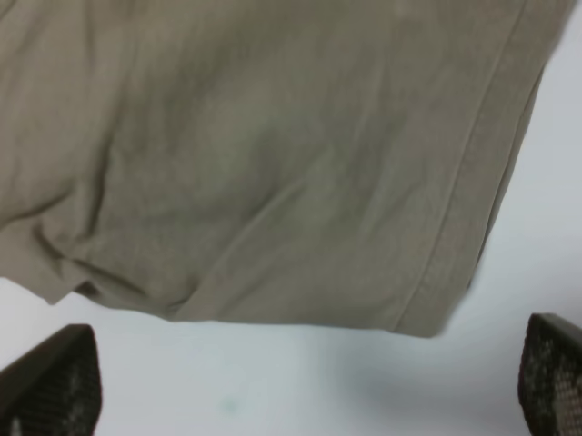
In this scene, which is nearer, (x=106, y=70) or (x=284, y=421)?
(x=106, y=70)

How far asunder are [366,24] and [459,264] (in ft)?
0.418

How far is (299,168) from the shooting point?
0.887 ft

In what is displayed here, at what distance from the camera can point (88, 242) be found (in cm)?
26.6

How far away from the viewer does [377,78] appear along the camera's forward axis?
0.865 ft

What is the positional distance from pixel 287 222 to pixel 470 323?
11.2 cm

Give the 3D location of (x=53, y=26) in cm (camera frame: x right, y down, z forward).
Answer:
(-10.5, -8.4, 24.5)

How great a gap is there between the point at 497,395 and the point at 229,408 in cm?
14.6

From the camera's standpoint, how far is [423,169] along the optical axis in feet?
0.901

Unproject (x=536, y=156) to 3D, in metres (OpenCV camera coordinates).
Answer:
(0.121, -0.031, 0.278)

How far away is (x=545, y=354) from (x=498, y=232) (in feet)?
0.632

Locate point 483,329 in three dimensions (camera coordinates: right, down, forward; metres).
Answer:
(0.101, 0.059, 0.296)

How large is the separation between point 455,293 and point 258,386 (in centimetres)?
11.5

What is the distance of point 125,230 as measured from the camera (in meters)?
0.269

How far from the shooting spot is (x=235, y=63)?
25.6 cm

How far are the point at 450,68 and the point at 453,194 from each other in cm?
6.1

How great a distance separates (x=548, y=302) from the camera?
0.295m

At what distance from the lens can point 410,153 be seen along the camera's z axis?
27.3cm

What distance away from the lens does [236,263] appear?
279 millimetres
